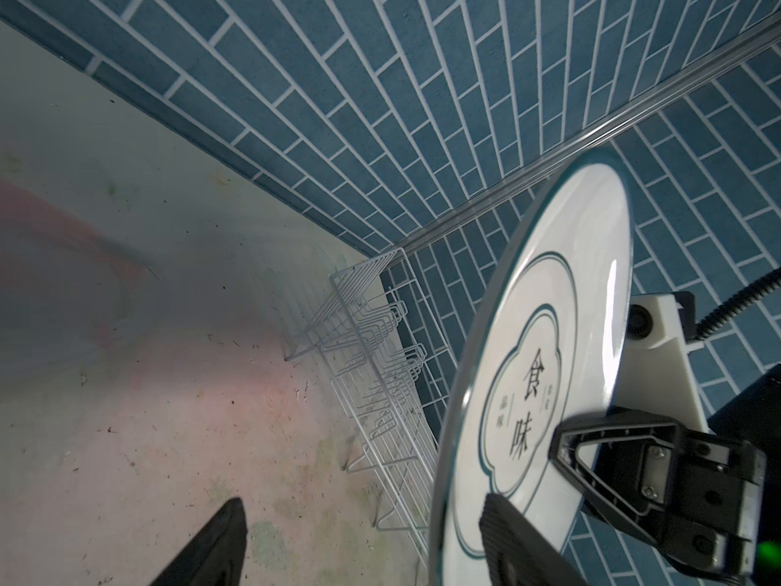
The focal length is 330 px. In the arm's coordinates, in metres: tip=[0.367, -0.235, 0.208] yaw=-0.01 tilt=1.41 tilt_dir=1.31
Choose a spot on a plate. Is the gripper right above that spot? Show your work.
Plate: pixel (541, 355)
Where the gripper would land: (360, 511)
Offset right in the picture: about 0.043 m
Offset up in the picture: about 0.055 m
Picture right, in the arm's axes = (cos(yaw), sin(yaw)) = (cos(-0.01), sin(-0.01)) = (1.000, -0.010)
Picture up, in the arm's axes = (-sin(yaw), cos(yaw)) = (0.010, 1.000)
Move = offset right * picture right + offset up * picture up = 0.043 * (1.000, -0.010) + 0.055 * (0.010, 1.000) = (0.044, 0.055) m
Goal = tip + move = (0.367, -0.235) + (0.044, 0.055) = (0.411, -0.180) m
Distance to move = sqrt(0.044^2 + 0.055^2) = 0.070 m
Lined up (within 0.02 m)? 0.070 >= 0.02, so no
